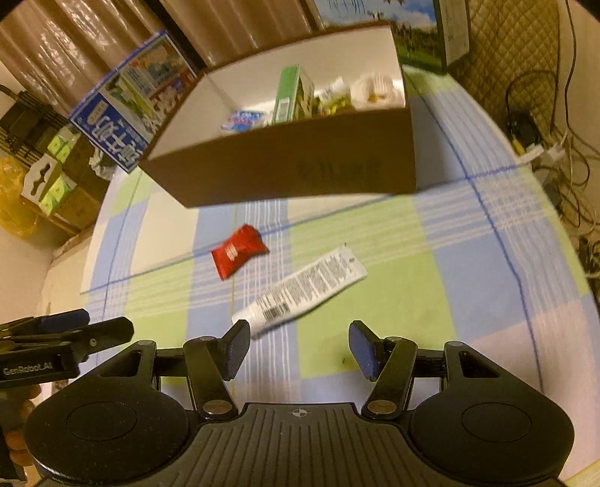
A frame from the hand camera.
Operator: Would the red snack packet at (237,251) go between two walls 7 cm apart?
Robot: yep
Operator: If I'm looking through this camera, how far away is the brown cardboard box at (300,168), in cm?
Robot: 28.7
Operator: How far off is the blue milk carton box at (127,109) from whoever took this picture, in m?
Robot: 0.456
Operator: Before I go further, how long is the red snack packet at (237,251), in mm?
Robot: 67
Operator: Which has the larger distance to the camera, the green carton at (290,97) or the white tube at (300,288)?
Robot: green carton
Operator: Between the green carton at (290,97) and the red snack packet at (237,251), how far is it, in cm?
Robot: 21.8
